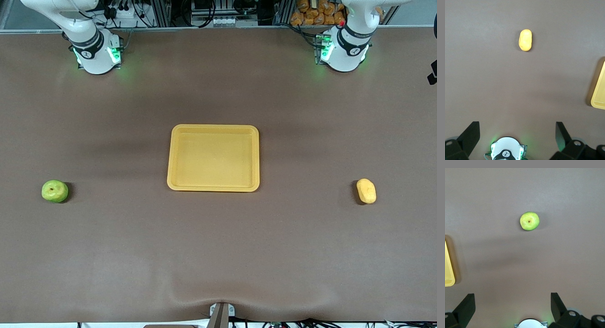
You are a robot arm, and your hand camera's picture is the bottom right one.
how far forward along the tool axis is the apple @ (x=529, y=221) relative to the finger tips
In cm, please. Roughly 37.4 centimeters.
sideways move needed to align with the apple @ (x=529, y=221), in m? Right by 0.048 meters.
